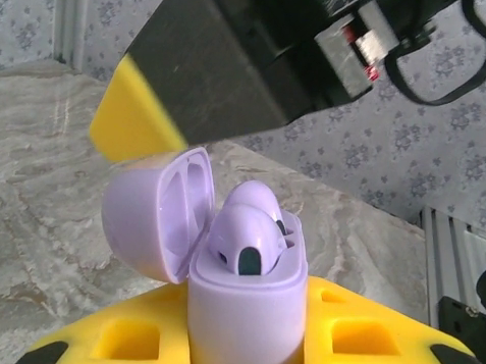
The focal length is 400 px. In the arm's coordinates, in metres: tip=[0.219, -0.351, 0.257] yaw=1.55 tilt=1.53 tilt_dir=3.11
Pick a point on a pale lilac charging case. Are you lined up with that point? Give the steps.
Pale lilac charging case: pixel (246, 325)
Spot straight below the gripper: (247, 303)
Gap right in the image ≈ -0.006 m
Gap up in the image ≈ -0.024 m
Image right, in the arm's axes = (cos(yaw), sin(yaw)) = (cos(1.55), sin(1.55)) = (0.021, 1.000)
Image up, in the arm's axes = (-sin(yaw), cos(yaw)) = (-1.000, 0.021)
Move = gap right × image right + gap up × image up = -0.006 × (0.021, 1.000) + (-0.024) × (-1.000, 0.021) = (0.024, -0.007) m
Target = tip + move = (0.219, -0.351) + (0.024, -0.007) = (0.243, -0.358) m
Length of the move = √(0.024² + (-0.007)²) = 0.025 m
Lined up (within 0.02 m)? 0.025 ≥ 0.02, so no
